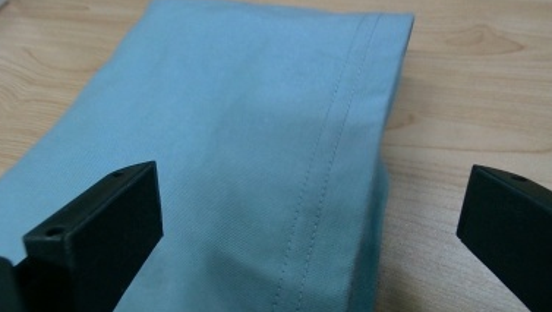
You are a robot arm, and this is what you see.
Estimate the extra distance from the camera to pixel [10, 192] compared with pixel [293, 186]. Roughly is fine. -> 4 centimeters
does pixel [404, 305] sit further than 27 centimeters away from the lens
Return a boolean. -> false
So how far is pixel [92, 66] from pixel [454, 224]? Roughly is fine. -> 25 centimeters
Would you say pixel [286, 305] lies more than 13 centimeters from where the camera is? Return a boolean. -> false
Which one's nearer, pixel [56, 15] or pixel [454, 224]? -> pixel [454, 224]
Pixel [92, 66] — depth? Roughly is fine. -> 24 centimeters
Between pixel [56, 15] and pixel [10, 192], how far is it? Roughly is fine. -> 22 centimeters
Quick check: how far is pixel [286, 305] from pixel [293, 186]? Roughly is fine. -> 4 centimeters
